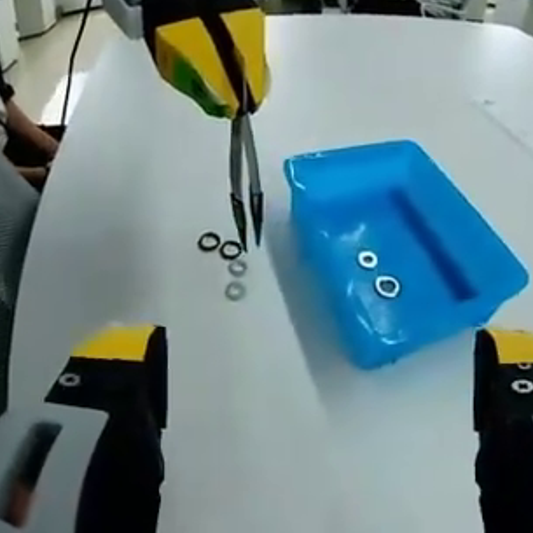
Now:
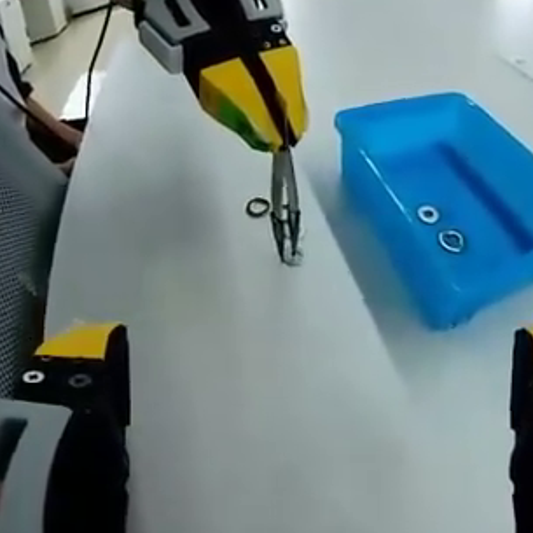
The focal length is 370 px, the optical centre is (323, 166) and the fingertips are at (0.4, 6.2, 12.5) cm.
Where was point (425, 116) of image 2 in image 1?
[376, 163]
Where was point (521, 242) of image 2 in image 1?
[457, 291]
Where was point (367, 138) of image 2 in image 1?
[317, 184]
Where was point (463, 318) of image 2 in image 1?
[390, 362]
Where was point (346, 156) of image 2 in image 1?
[296, 200]
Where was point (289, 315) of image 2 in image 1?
[228, 346]
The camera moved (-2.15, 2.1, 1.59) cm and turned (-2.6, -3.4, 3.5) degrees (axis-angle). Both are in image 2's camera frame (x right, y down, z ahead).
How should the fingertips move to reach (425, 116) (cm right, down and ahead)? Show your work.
Match in image 1: (376, 163)
Lens distortion: too large to triangulate
Depth ≈ 30.2 cm
Right of the camera ≈ 8.6 cm
Down from the camera ≈ -4.3 cm
Offset = (right, down, depth) - fingertips = (8.6, -4.3, 30.2) - (0.4, 6.2, 12.5) = (8.2, -10.5, 17.7) cm
Between the fingers? no
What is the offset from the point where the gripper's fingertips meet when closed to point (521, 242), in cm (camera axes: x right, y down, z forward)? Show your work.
Match in image 1: (457, 291)
Lens distortion: too large to triangulate
Depth ≈ 23.8 cm
Right of the camera ≈ 14.4 cm
Down from the camera ≈ 5.5 cm
Offset = (right, down, depth) - fingertips = (14.4, 5.5, 23.8) - (0.4, 6.2, 12.5) = (14.0, -0.7, 11.3) cm
Between the fingers? no
